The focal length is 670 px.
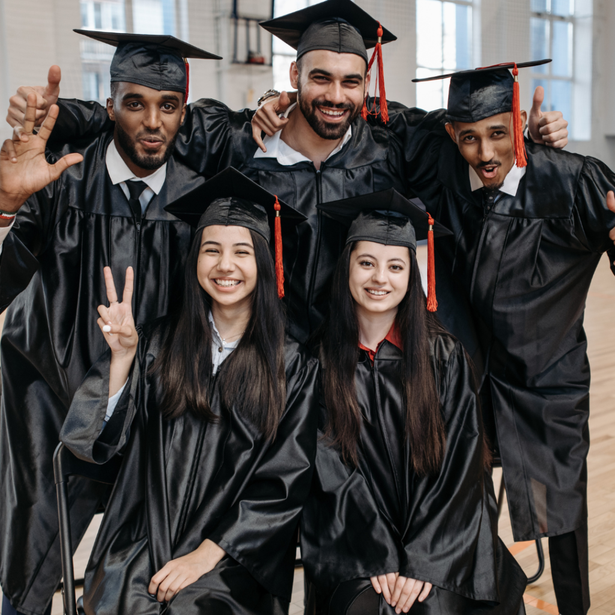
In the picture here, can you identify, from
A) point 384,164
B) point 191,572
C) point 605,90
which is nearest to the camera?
point 191,572

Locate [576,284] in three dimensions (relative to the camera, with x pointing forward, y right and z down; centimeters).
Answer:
(245, 98, -8)

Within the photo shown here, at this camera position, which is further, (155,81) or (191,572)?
(155,81)

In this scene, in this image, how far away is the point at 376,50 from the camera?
8.17 ft

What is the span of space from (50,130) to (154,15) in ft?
22.5

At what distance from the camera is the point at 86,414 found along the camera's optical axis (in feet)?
6.24

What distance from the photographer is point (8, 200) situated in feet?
6.48

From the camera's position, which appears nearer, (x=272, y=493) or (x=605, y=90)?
(x=272, y=493)

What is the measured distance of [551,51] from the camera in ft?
41.8

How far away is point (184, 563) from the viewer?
177 centimetres

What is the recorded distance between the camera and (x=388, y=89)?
389 inches

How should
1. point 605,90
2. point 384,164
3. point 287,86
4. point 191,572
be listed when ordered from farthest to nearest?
1. point 605,90
2. point 287,86
3. point 384,164
4. point 191,572

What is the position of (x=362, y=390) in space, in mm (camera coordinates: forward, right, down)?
(2115, 174, 263)

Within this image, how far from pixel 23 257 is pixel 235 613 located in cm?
125

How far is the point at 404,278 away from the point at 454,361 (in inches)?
12.2

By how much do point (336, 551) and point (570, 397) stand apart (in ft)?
3.56

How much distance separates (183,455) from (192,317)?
1.36 feet

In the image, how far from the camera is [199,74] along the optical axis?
8461mm

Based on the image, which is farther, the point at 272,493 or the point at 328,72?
the point at 328,72

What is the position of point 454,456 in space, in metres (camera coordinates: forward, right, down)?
(2.06, 0.45, 0.46)

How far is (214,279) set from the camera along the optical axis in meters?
2.02

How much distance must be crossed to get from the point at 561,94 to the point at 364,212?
12953mm

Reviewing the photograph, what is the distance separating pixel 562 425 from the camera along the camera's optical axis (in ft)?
8.02
